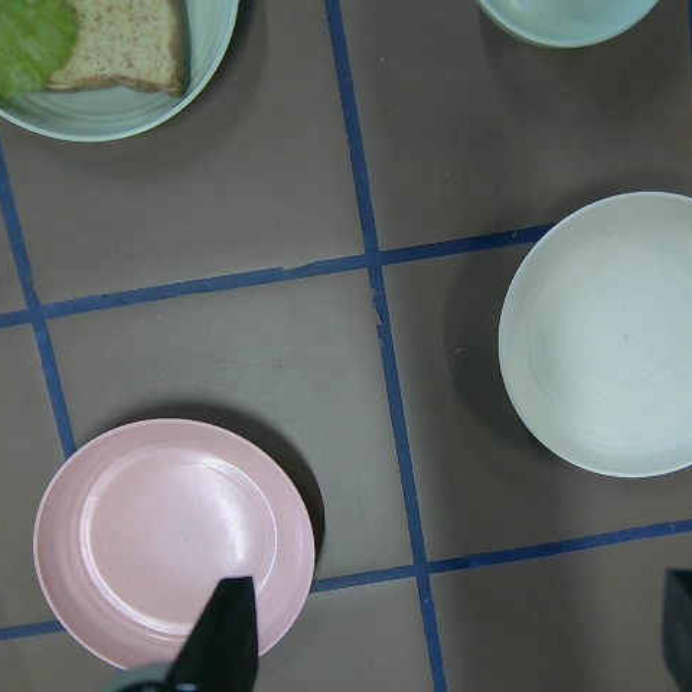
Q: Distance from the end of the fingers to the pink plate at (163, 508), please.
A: 39.6 cm
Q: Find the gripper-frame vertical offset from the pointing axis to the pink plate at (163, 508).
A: down by 10.0 cm
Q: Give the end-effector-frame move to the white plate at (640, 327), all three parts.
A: right by 15.8 cm / up by 3.5 cm / forward by 33.4 cm
